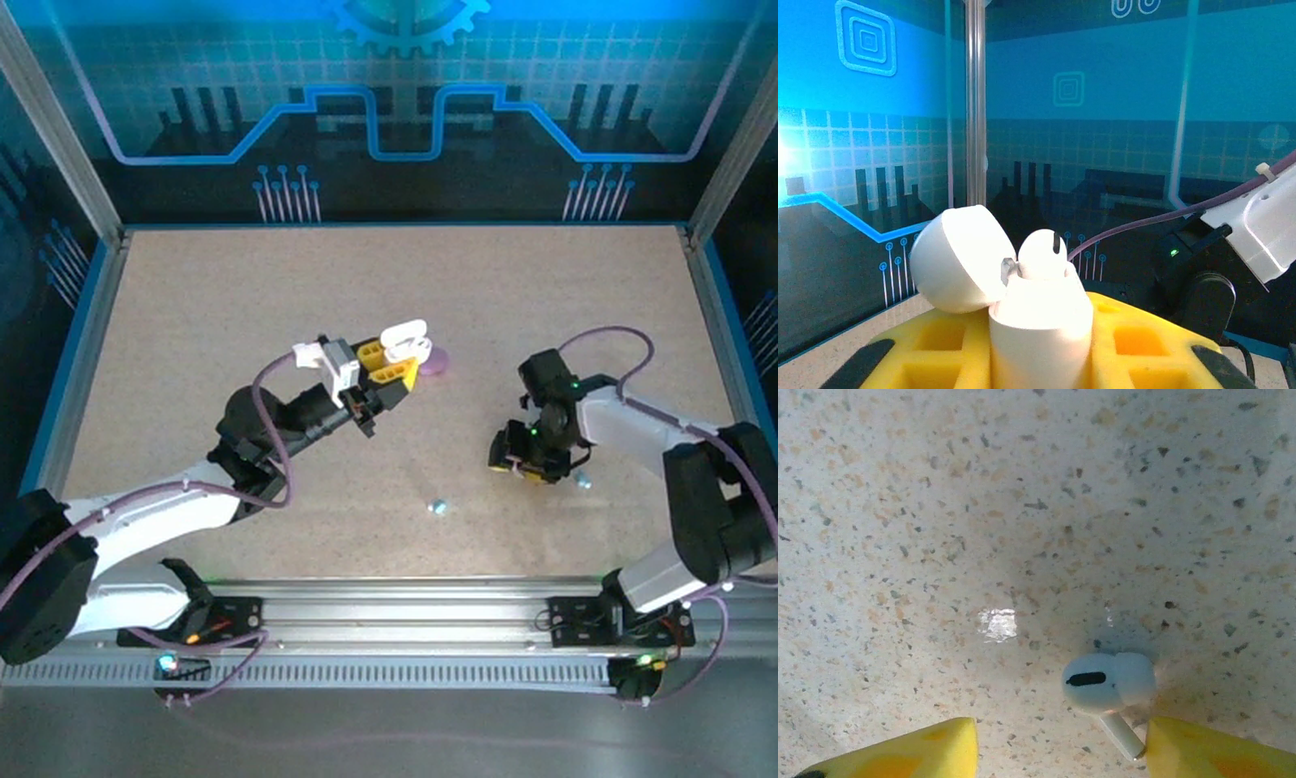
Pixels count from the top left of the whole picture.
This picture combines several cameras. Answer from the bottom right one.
Measured sideways from the fingers, the position of the pale earbud seen at (x=1108, y=681) is 11 mm right.
In the wrist camera image, pointing straight at the pale earbud seen at (x=1108, y=681) requires the gripper to move up.
